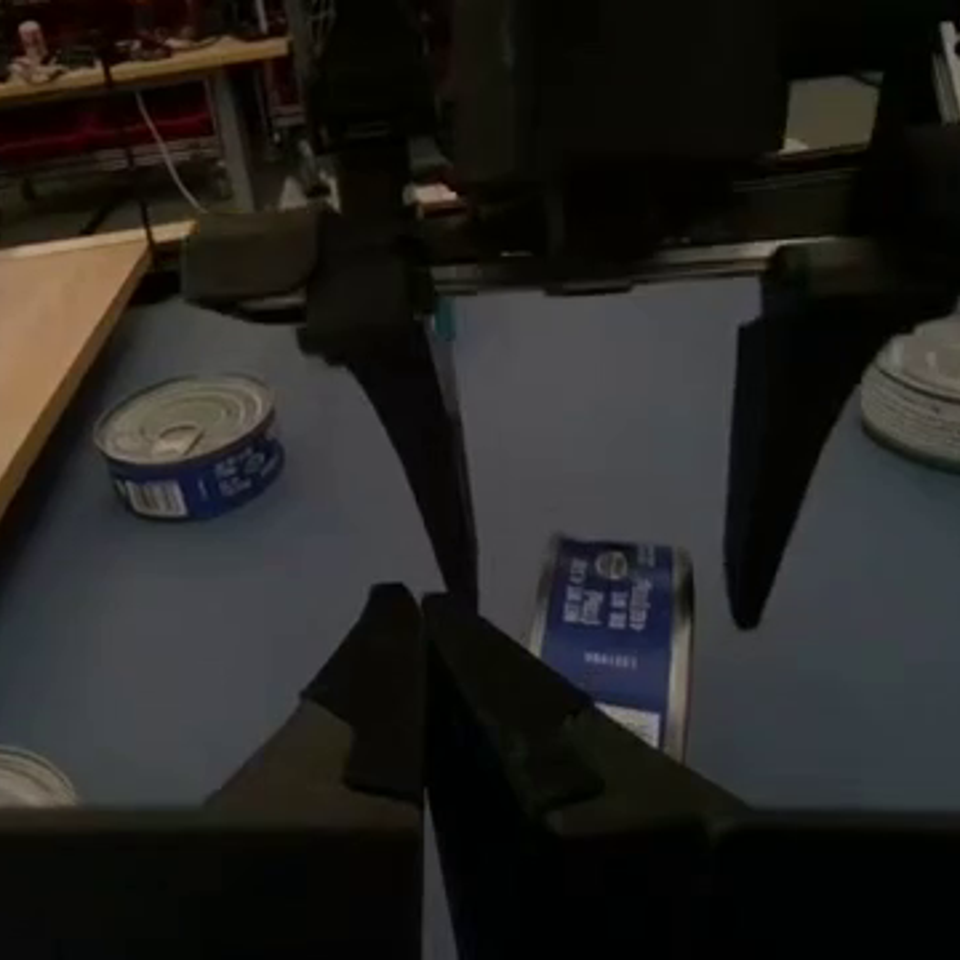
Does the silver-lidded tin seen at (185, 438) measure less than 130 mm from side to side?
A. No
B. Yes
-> B
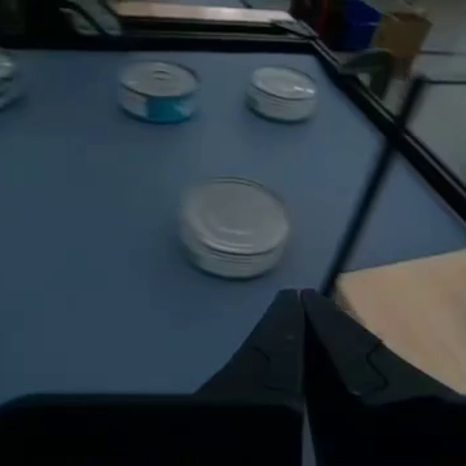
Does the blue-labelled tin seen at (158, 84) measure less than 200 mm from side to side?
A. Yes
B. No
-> A
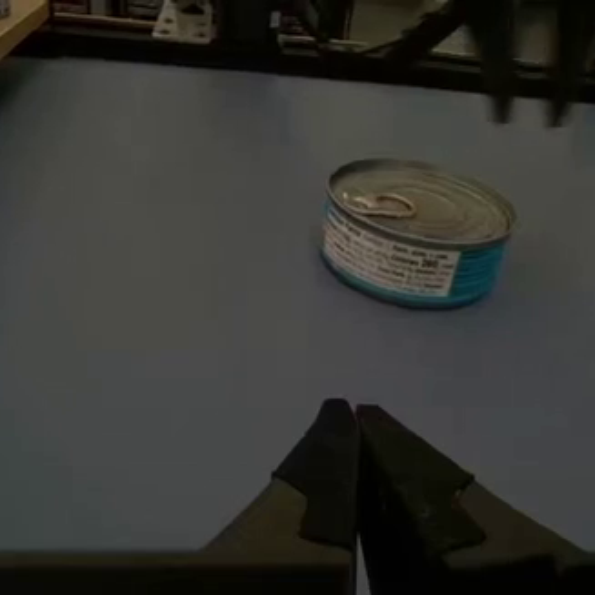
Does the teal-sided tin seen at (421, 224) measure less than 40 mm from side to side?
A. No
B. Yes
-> A
